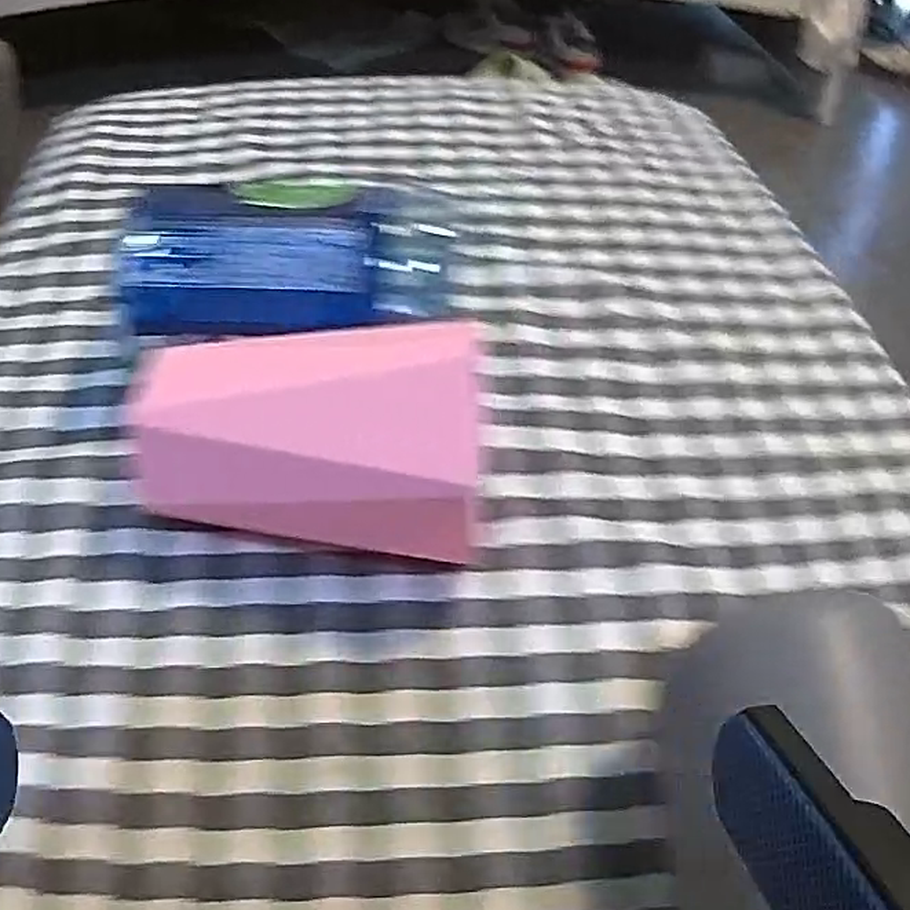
the pink block at [344, 437] width across (mm) = 56
real length of the pink block at [344, 437] (mm) = 95
the pink block at [344, 437] distance from lens (mm) = 215
